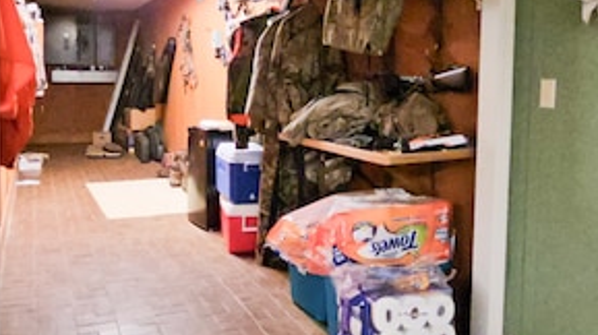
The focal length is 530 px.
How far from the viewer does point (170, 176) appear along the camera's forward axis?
21.9 feet

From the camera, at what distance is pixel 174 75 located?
7.48 metres

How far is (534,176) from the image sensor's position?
7.64ft

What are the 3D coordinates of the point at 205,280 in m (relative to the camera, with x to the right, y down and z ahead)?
(-0.62, 0.71, 3.54)

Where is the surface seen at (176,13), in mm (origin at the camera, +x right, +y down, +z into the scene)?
(-1721, -2176, 7103)

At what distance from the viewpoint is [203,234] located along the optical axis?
4.56 metres

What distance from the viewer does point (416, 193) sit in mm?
3041

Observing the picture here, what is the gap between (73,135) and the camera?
10.3 m

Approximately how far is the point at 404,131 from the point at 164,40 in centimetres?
604

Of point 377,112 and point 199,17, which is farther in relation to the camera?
point 199,17

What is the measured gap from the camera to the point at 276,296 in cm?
334

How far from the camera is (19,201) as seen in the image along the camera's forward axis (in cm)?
544

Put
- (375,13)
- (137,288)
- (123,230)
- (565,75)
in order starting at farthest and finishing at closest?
(123,230) → (137,288) → (375,13) → (565,75)

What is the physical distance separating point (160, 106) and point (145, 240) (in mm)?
4355

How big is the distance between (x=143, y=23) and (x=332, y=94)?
7409 millimetres

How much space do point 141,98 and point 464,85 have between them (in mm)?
6896

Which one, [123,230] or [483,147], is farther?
[123,230]

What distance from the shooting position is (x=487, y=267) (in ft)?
8.12

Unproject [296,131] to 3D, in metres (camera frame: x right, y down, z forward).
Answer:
(-0.02, -0.22, 3.02)

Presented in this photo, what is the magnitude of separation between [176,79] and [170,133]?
2.82 ft

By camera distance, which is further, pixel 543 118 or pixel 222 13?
pixel 222 13

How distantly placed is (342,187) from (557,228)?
55.9 inches

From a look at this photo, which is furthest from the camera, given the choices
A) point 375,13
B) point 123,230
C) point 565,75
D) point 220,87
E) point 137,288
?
point 220,87
